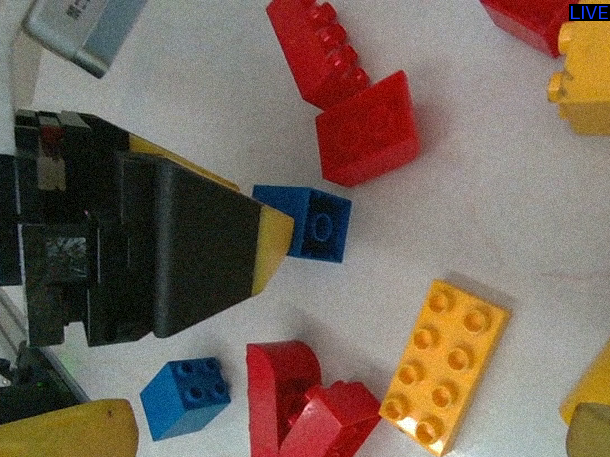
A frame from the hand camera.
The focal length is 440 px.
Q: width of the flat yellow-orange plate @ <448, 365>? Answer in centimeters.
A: 3.2 cm.
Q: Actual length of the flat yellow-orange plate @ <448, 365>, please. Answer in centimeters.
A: 6.2 cm.
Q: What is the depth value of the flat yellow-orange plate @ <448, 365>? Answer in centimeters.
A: 16.5 cm.
